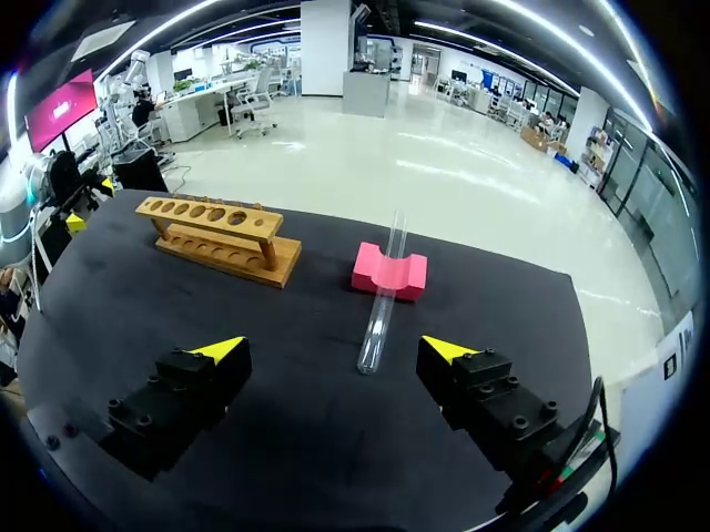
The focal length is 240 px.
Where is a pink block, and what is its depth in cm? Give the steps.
Location: (403, 276)
Edges: (356, 264), (425, 280)
Size in the image = √((425 − 356)² + (280 − 264)²) = 71 px
Physical size ≈ 7.8 cm
Depth = focal length × physical size / size in the image = 240 × 7.8 / 71 = 26.4 cm
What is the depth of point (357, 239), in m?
0.326
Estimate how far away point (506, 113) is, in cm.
397.0
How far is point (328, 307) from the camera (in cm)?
25.6
